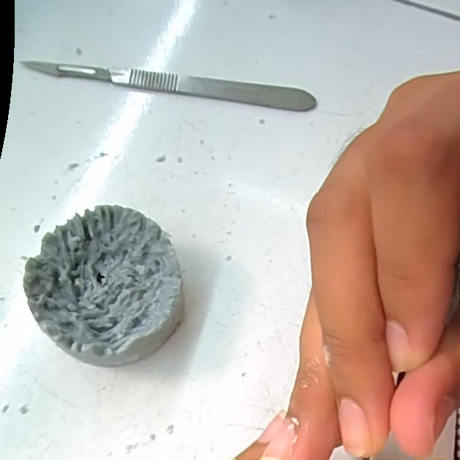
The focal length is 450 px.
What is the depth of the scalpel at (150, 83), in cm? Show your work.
Edge pixels: (22, 61), (316, 102)
Physical span ≈ 14.5 cm
Apparent span = √((316 − 22)² + (102 − 61)²) = 297 px
Distance from the camera = focal length × physical span / apparent span = 450 × 14.5 / 297 = 22.0 cm
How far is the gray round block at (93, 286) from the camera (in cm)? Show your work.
Edge pixels: (103, 205), (103, 366)
Physical span ≈ 5.8 cm
Apparent span = 366 − 205 = 161 px
Distance from the camera = focal length × physical span / apparent span = 450 × 5.8 / 161 = 16.2 cm
